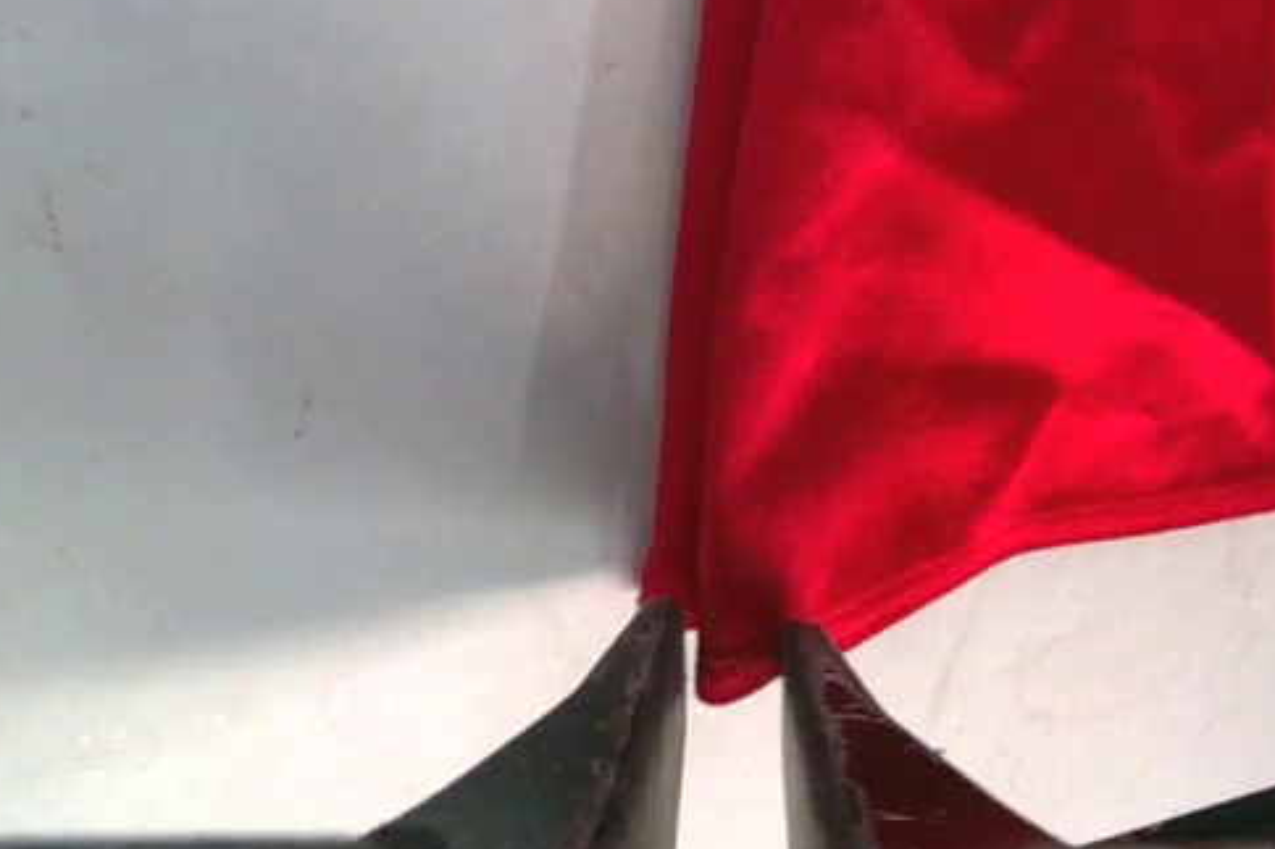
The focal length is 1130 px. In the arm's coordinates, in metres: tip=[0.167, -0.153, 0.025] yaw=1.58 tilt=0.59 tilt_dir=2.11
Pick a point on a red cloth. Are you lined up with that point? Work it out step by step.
Red cloth: at (1181, 151)
Spot straight below the gripper: (672, 578)
Gap right in the picture ~ 0.087 m
Gap up in the picture ~ 0.047 m
Picture right, in the arm's axes = (cos(yaw), sin(yaw)) = (cos(1.58), sin(1.58)) = (-0.009, 1.000)
Picture up, in the arm's axes = (-sin(yaw), cos(yaw)) = (-1.000, -0.009)
Move = gap right * picture right + gap up * picture up = 0.087 * (-0.009, 1.000) + 0.047 * (-1.000, -0.009) = (-0.048, 0.087) m
New position = tip + move = (0.167, -0.153) + (-0.048, 0.087) = (0.119, -0.066) m
Distance to move = sqrt((-0.048)**2 + 0.087**2) = 0.099 m
Lined up (within 0.02 m)? 0.099 >= 0.02, so no
